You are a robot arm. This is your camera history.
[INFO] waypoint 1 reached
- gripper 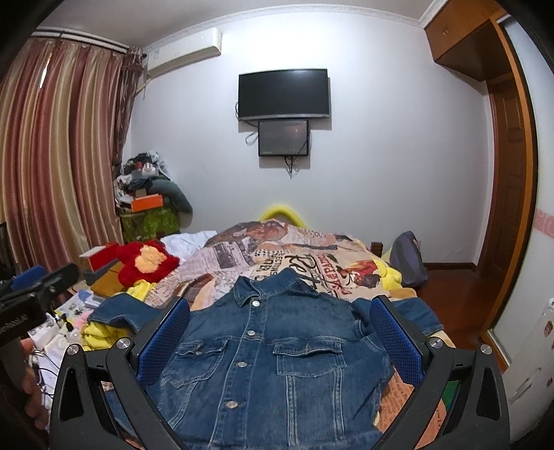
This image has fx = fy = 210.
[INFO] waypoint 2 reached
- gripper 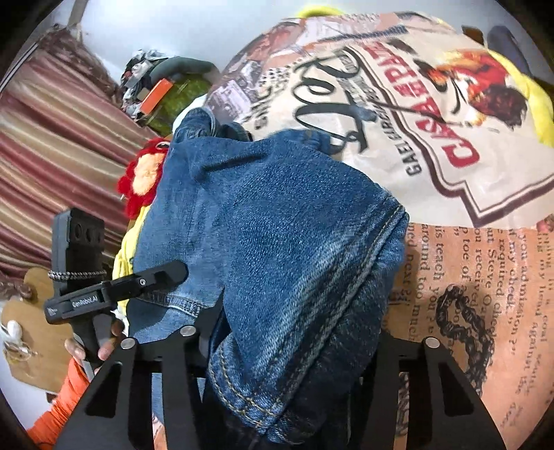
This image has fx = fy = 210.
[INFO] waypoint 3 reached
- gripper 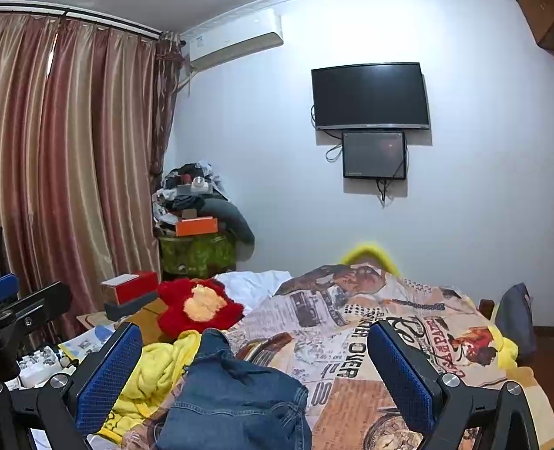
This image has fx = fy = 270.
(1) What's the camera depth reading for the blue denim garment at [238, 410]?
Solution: 35.8 cm
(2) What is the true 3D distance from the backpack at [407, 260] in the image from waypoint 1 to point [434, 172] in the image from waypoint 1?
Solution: 81.6 cm
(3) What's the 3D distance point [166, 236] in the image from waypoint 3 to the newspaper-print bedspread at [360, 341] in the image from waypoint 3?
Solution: 163.3 cm
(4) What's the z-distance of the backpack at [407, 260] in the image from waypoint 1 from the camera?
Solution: 146.3 cm
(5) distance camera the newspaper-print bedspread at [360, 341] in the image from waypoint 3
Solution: 57.4 cm
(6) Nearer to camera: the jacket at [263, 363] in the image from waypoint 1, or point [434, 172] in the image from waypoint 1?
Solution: the jacket at [263, 363] in the image from waypoint 1
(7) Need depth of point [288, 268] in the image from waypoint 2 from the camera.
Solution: 6.8 cm
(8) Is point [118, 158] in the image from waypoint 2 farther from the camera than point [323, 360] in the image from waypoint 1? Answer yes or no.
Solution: yes
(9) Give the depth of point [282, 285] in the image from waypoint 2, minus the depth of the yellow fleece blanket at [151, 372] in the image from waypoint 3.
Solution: -38.8 cm
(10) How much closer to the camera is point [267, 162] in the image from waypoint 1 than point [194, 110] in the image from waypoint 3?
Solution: 47.8 cm
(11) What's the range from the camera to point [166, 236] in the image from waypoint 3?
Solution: 183.9 cm
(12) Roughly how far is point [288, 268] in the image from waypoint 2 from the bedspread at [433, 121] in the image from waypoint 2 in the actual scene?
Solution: 20.4 cm
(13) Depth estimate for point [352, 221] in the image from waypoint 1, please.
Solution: 173.8 cm
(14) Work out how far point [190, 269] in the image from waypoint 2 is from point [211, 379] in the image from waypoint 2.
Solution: 9.7 cm
